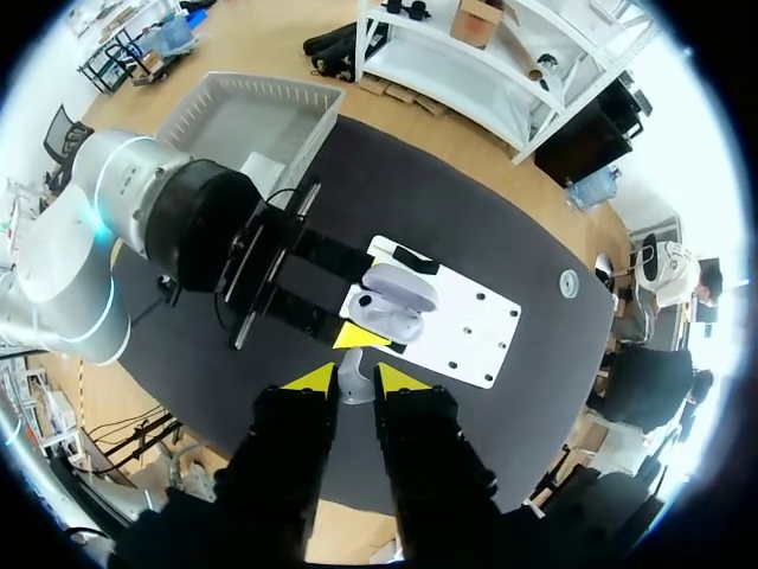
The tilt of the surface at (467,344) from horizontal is 0 deg.
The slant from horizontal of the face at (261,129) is 1 deg.
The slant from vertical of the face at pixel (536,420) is 90 deg.
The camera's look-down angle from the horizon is 81 deg.
